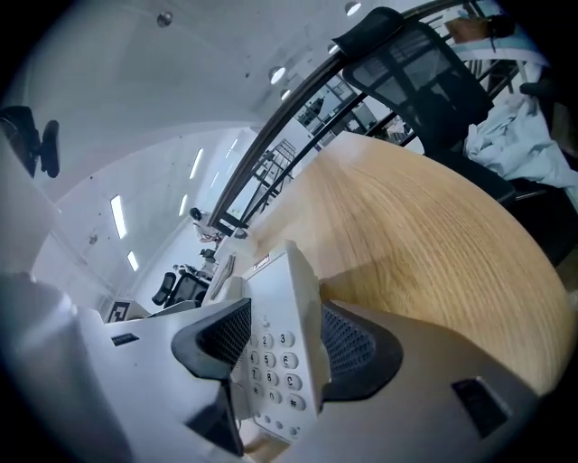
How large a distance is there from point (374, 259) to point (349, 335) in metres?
0.093

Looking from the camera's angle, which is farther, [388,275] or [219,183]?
[219,183]

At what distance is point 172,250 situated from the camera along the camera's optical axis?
408.7cm

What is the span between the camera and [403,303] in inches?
3.40

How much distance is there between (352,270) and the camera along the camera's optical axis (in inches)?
5.72

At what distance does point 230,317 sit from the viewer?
78 mm

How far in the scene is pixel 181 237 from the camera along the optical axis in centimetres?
441.6

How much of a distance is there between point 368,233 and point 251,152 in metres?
0.721

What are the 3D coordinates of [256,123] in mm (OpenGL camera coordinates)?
(-1054, 3761, -3959)

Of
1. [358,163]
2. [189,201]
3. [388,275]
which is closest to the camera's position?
[388,275]

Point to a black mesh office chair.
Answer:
(407, 64)

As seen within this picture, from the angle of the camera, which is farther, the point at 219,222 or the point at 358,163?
the point at 219,222

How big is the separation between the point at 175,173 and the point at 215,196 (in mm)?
1726

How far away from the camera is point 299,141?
5419 mm

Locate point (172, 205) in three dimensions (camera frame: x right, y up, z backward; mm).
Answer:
(-4116, 930, -3988)

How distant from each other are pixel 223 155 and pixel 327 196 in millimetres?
5378

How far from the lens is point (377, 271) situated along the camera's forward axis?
0.121m

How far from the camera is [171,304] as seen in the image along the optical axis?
38.22 inches
